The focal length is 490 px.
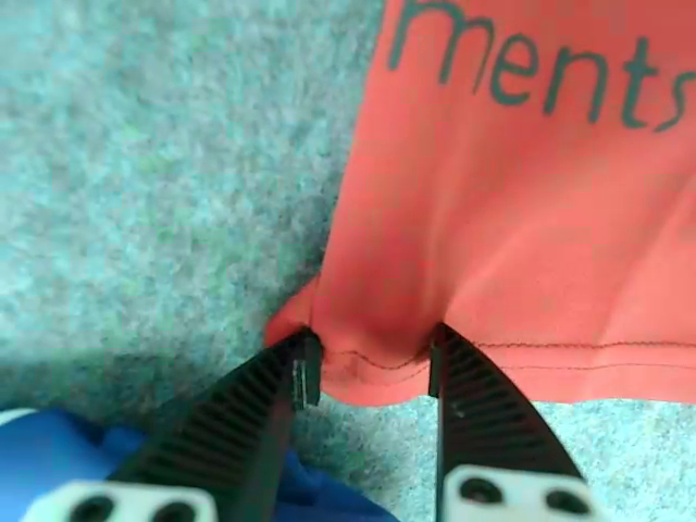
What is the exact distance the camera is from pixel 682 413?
7.34 inches

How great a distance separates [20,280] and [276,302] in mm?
61

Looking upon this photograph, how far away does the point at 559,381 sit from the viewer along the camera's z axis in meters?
0.160

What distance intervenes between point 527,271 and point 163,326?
0.103 metres

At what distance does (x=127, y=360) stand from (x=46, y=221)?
42 mm

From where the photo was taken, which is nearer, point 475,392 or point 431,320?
point 475,392

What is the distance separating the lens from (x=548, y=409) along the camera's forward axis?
16.5cm

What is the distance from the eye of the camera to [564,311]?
151mm

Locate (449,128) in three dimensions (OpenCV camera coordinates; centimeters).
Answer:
(2.9, -3.3, 12.9)

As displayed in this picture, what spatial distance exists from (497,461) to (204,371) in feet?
0.277

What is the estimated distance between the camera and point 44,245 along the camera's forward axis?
11.4 cm

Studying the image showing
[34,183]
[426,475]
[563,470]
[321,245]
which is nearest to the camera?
[563,470]

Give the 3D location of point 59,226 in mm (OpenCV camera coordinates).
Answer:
(-63, -7, 113)

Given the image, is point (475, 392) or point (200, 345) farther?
point (200, 345)

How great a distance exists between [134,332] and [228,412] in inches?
1.80

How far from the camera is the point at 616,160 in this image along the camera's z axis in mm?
140

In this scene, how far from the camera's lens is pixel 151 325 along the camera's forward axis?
129mm

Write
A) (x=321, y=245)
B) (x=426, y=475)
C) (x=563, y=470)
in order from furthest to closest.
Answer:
(x=426, y=475)
(x=321, y=245)
(x=563, y=470)

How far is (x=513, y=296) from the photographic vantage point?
0.483 ft

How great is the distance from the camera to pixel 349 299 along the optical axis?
0.134m

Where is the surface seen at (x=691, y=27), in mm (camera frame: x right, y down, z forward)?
(93, -60, 129)

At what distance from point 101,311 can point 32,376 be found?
0.084 feet

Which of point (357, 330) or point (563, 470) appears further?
point (357, 330)
